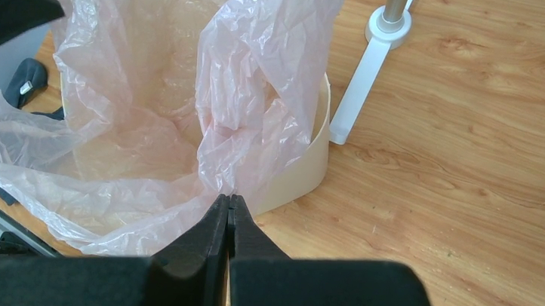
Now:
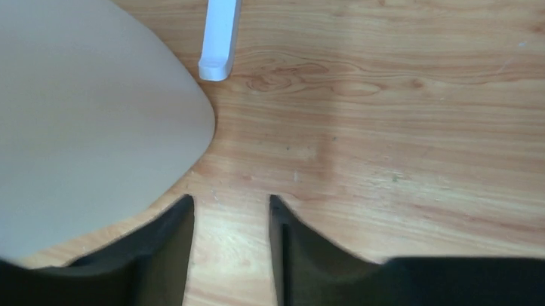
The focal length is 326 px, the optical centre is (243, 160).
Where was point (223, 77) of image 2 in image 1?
[343, 142]
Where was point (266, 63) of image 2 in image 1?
[374, 142]
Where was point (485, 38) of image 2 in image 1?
[539, 178]
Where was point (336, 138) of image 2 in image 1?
[412, 211]
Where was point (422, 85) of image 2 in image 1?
[486, 195]
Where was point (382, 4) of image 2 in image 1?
[470, 131]
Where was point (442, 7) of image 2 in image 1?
[513, 147]
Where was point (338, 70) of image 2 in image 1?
[426, 165]
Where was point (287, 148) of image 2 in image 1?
[373, 207]
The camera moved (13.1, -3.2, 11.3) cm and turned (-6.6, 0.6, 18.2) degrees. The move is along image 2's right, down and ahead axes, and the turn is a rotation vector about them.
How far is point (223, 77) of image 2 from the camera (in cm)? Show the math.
Same point in image 1: (343, 142)
Lens distortion: small
Without the rotation = (343, 142) rotated by (6.6, -0.6, -18.2) degrees = (324, 74)
Disparity in x = 324 - 223 = 101 px
Pixels from centre = 324 - 243 = 81 px
Depth = (focal length * move right - pixels from centre * move ahead) / disparity = (326 * 13.1 - 81 * 11.3) / 101 = (4270.6 - 915.3) / 101 = 3355.3 / 101 = 33.2 cm
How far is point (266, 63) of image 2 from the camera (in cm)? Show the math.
Same point in image 1: (374, 142)
Lens distortion: small
Without the rotation = (374, 142) rotated by (6.6, -0.6, -18.2) degrees = (354, 64)
Disparity in x = 354 - 266 = 88 px
Pixels from centre = 354 - 243 = 111 px
Depth = (focal length * move right - pixels from centre * move ahead) / disparity = (326 * 13.1 - 111 * 11.3) / 88 = (4270.6 - 1254.3) / 88 = 3016.3 / 88 = 34.3 cm
